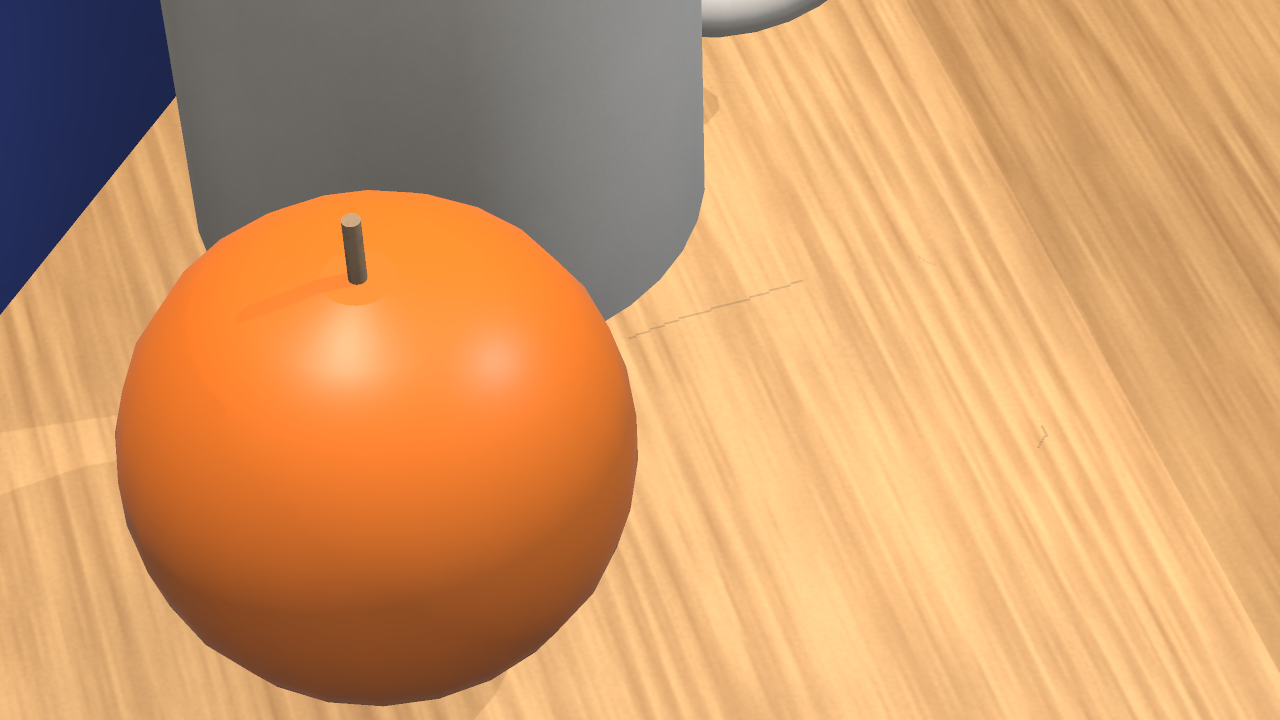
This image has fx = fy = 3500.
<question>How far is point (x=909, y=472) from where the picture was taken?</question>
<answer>50.1 cm</answer>
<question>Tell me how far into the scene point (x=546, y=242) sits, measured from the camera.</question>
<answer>50.5 cm</answer>
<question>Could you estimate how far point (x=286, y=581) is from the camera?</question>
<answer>43.6 cm</answer>
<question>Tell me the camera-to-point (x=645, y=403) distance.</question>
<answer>51.2 cm</answer>
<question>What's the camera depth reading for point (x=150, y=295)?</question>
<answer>53.0 cm</answer>
